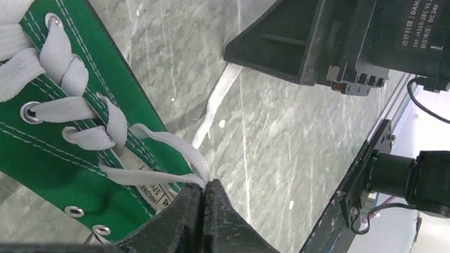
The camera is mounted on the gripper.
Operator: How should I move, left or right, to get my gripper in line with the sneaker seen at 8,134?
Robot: For the sneaker seen at 8,134, it's left.
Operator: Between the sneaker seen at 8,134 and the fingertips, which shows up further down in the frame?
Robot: In the frame, the fingertips appear further down.
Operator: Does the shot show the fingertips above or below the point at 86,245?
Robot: In the shot, the fingertips are above the point at 86,245.
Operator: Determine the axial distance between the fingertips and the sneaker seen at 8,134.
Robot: That'd be 5mm.
